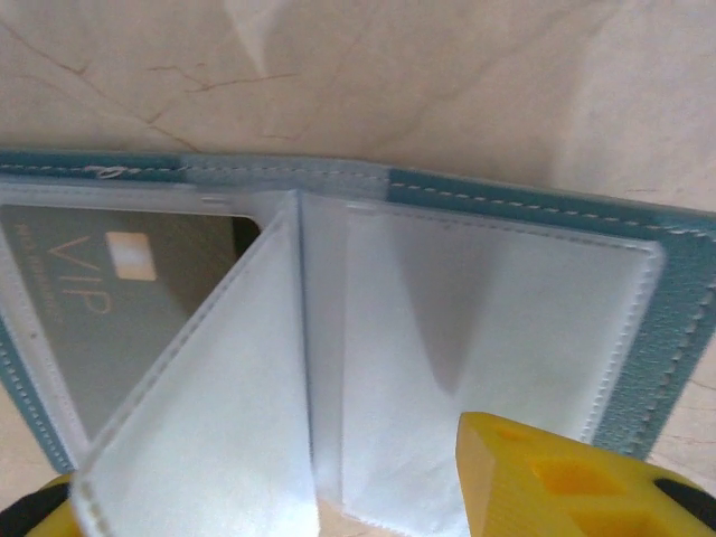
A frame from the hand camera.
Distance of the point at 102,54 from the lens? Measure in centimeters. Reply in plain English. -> The z-distance from the camera to the point at 102,54 is 8.1 cm.
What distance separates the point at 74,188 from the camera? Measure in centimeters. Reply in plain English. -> The point at 74,188 lies at roughly 8.4 cm from the camera.
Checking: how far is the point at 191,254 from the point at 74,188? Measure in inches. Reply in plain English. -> The Euclidean distance from the point at 191,254 to the point at 74,188 measures 1.0 in.
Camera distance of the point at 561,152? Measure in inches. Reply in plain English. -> The estimated depth of the point at 561,152 from the camera is 3.4 in.
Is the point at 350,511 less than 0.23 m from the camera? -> Yes.
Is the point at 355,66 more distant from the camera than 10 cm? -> No.
